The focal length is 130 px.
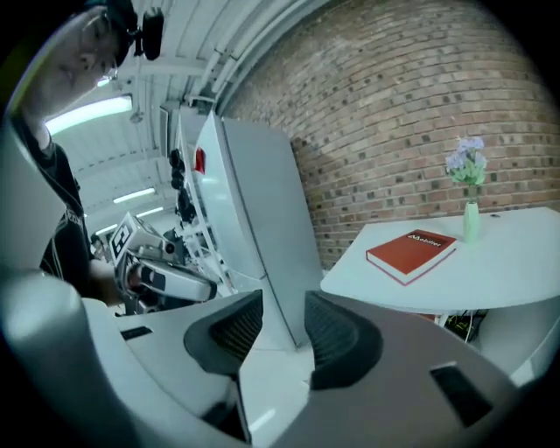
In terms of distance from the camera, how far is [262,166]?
695mm

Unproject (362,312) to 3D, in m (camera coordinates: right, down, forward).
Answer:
(0.046, 0.051, 0.060)

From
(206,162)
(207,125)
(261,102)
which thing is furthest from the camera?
(261,102)

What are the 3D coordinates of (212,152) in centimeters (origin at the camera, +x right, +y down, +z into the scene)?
(-36.2, -36.3, 57.3)

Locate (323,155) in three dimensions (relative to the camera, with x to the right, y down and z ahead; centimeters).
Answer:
(27.8, -47.5, 82.7)

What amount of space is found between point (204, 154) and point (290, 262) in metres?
0.83

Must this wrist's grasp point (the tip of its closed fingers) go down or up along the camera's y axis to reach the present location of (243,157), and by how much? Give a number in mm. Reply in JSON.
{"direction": "up", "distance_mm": 393}

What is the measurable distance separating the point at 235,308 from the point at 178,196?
136.8cm

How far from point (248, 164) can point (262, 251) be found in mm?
453

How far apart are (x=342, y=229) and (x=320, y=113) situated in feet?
2.75

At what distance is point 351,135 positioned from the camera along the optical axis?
660 millimetres

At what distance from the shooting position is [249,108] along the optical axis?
112.5cm

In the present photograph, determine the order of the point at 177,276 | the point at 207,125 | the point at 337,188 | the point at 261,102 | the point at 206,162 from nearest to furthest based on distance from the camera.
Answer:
the point at 177,276 → the point at 207,125 → the point at 206,162 → the point at 337,188 → the point at 261,102

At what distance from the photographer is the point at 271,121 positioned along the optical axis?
100.9 centimetres

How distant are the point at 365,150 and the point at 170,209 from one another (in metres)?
5.83

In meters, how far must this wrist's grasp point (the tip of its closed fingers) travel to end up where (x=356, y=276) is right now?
0.35

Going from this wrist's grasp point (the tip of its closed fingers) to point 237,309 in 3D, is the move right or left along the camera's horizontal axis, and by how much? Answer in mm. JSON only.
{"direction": "left", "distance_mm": 23}

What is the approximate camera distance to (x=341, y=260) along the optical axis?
460 mm

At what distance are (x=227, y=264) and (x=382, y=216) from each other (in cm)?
108.7

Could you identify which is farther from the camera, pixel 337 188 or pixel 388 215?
pixel 337 188

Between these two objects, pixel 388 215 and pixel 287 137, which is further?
pixel 287 137

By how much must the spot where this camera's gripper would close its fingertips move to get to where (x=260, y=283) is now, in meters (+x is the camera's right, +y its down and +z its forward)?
(-0.108, 0.252, 0.517)

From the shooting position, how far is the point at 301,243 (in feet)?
2.90

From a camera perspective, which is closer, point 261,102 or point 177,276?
point 177,276

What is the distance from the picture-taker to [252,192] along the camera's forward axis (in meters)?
0.64

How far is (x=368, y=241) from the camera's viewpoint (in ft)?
1.77

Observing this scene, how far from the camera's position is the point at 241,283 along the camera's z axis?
2.693 feet
